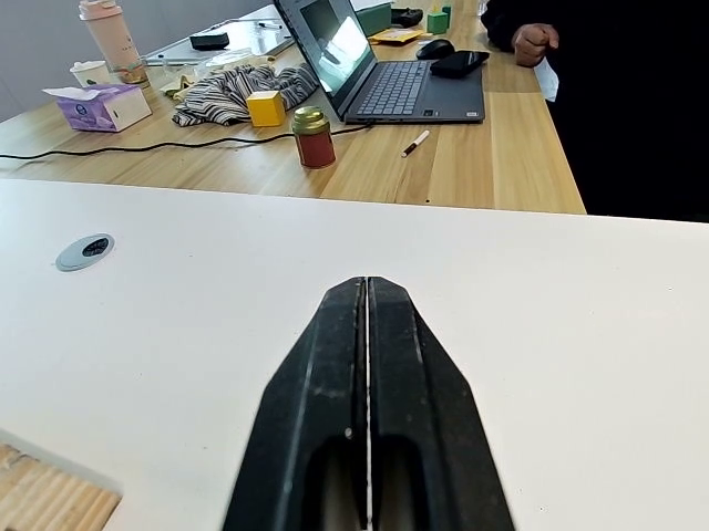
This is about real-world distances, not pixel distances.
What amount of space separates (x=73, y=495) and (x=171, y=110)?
793mm

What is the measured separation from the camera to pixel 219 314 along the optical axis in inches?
11.96

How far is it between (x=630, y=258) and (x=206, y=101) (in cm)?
72.8

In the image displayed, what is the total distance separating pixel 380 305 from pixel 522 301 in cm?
24.6

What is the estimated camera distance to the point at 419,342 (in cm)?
6.6

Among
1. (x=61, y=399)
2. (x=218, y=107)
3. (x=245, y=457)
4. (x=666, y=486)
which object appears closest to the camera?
(x=245, y=457)

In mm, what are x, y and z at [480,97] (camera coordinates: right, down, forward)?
(221, -333, 630)

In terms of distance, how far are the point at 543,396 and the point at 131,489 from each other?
269 millimetres

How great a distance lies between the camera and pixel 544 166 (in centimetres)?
46.2

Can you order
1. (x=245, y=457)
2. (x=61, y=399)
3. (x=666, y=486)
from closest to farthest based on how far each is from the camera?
(x=245, y=457), (x=666, y=486), (x=61, y=399)

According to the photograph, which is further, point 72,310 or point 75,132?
point 75,132

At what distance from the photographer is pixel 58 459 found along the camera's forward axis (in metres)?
0.223

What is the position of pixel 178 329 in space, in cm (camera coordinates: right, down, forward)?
(-16.0, 4.6, 29.6)

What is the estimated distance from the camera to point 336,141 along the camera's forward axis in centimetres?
57.4

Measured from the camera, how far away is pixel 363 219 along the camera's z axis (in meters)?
0.387

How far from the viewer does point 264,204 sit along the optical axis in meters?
0.428

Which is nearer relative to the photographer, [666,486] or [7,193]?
[666,486]

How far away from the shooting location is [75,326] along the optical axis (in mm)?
308

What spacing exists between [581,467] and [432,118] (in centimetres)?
54.6

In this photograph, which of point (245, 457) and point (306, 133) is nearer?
point (245, 457)

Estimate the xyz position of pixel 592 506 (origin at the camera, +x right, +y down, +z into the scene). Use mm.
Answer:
(126, 126, 182)

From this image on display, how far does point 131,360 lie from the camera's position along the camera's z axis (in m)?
0.277

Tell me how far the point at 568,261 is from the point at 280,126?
1.776 ft
